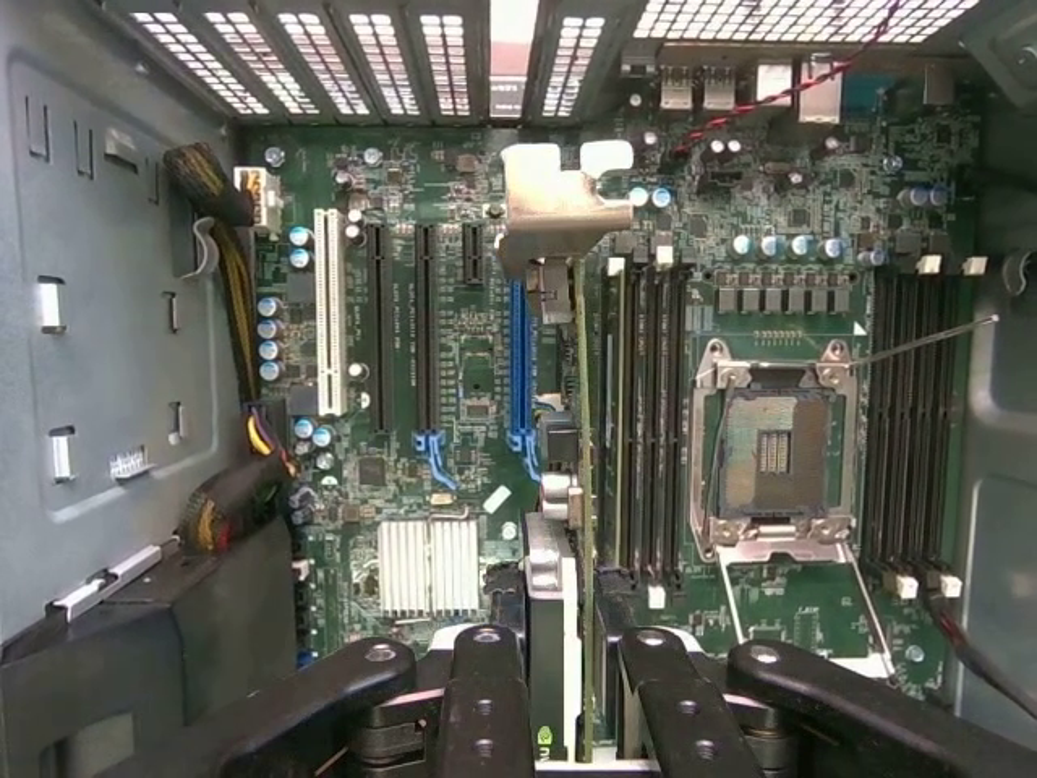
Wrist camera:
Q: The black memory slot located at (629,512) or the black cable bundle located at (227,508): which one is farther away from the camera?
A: The black memory slot
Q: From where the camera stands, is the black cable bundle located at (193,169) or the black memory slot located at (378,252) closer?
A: The black cable bundle
